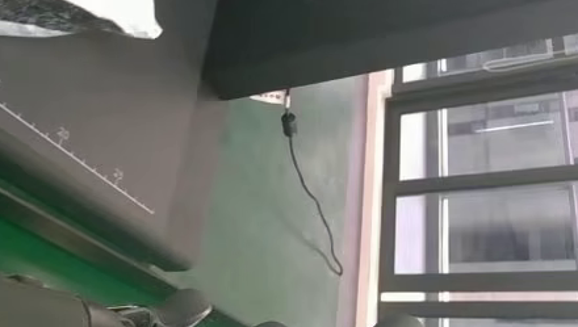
**Checking: how far is pixel 301,63 from my camera right now?
A) 432 mm
B) 683 mm**
A)

**How far is pixel 242,237 from where the picture was taken?
A) 1177 mm
B) 2478 mm
C) 559 mm**
C)

**Roughly how much farther back than pixel 44,43 is pixel 241,8?
A) 1036 mm
B) 296 mm
C) 554 mm
D) 159 mm**
D)

**For this image, determine the depth of pixel 225,20.
A) 273 mm
B) 481 mm**
B)

**Between pixel 21,146 and pixel 241,8, what's the distance?
A) 239 mm
B) 519 mm**
A)

**the depth at pixel 141,209?
A) 1533 mm
B) 382 mm
C) 191 mm
D) 766 mm**
B)

**distance camera pixel 21,146
A) 1245 mm
B) 301 mm
C) 612 mm**
B)

